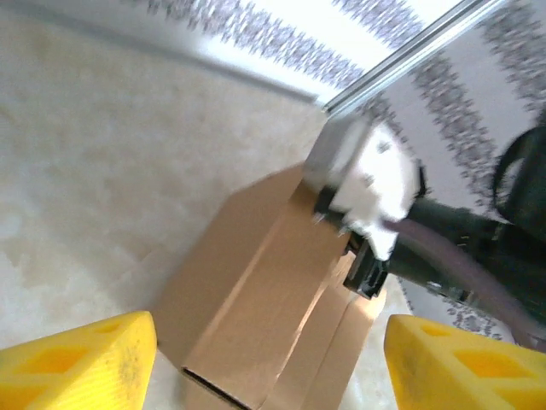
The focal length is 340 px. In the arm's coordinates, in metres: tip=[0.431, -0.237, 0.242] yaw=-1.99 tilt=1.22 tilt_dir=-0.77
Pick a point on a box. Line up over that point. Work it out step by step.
Box: at (256, 290)
Where the gripper would land: (42, 397)
Gap right in the picture ≈ 0.051 m
Gap up in the picture ≈ 0.045 m
Picture right, in the arm's axes = (cos(yaw), sin(yaw)) = (cos(-1.99), sin(-1.99)) = (-0.407, -0.913)
Picture up, in the arm's axes = (-sin(yaw), cos(yaw)) = (0.913, -0.407)
Move = gap right × picture right + gap up × picture up = 0.051 × (-0.407, -0.913) + 0.045 × (0.913, -0.407) = (0.020, -0.065) m
Target = tip + move = (0.431, -0.237) + (0.020, -0.065) = (0.451, -0.302) m
Distance to move = √(0.020² + (-0.065)²) = 0.068 m
Already lined up (within 0.02 m)? 0.068 ≥ 0.02, so no
